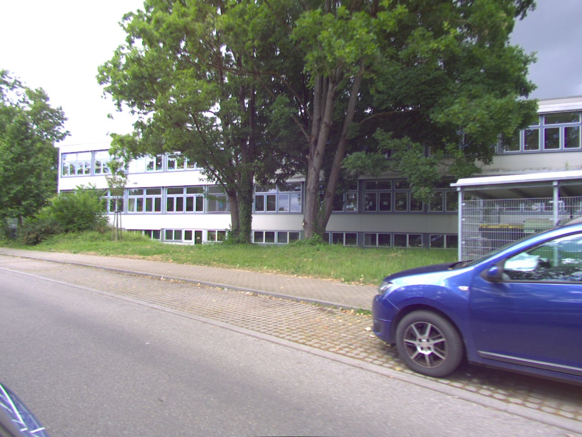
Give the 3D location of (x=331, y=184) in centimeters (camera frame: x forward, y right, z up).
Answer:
(1699, 190, 156)

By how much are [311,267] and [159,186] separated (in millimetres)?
27050

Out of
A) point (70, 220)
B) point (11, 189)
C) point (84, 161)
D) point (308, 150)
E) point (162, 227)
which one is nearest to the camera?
point (308, 150)

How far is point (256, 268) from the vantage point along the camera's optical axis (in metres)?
11.0

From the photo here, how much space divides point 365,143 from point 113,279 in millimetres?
17141

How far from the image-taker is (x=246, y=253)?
48.6 feet

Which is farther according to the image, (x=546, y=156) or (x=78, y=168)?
(x=78, y=168)

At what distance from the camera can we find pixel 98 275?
34.8 feet

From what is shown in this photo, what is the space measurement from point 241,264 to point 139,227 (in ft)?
87.5

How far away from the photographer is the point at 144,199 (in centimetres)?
3511

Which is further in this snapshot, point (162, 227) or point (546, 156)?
point (162, 227)

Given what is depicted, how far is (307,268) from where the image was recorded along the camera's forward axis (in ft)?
34.4

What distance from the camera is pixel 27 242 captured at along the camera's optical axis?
22895 millimetres

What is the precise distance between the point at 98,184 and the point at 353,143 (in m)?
28.9

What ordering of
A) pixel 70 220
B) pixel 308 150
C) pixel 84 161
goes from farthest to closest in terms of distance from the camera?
pixel 84 161, pixel 70 220, pixel 308 150

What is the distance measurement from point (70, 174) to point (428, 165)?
39.2m

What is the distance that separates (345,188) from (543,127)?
14.6 m

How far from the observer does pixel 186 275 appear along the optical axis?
10.2 meters

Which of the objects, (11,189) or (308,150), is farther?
(11,189)

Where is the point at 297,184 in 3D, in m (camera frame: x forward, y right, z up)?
(30.18, 0.53, 2.74)

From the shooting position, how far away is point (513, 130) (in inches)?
521

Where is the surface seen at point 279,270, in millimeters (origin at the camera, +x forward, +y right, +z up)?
(10474, -312, -1456)

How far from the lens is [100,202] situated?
2735 centimetres
